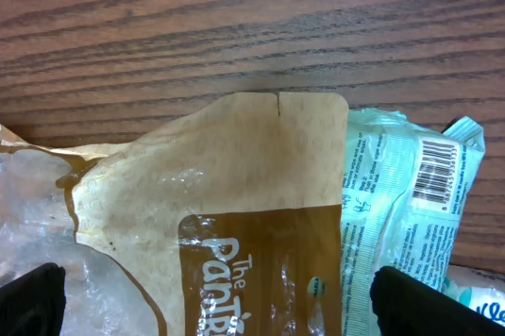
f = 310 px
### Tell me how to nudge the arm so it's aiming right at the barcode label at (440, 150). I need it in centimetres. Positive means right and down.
[8.4, -2.8]

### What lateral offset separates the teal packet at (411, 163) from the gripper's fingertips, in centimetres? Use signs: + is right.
7.3

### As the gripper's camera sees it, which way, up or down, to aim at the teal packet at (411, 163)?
up

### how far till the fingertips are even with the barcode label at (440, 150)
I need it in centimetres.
4.1

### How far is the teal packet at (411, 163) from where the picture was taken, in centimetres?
12.1

